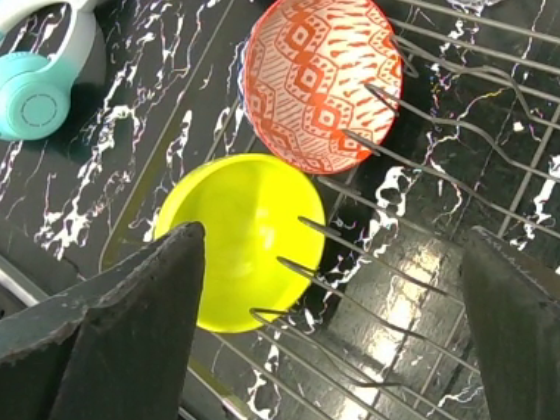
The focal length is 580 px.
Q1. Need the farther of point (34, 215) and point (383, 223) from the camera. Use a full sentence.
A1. Of point (34, 215) and point (383, 223), the one sitting further away is point (34, 215).

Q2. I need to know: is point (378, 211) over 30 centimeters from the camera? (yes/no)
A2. Yes

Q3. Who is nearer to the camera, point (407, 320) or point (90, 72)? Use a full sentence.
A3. In the depth comparison of point (407, 320) and point (90, 72), the closer one is point (407, 320).

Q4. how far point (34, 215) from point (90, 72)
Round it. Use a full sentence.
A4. The distance from point (34, 215) to point (90, 72) is 15 centimeters.

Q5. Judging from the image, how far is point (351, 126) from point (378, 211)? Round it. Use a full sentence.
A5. The estimated distance from point (378, 211) to point (351, 126) is 6 centimeters.

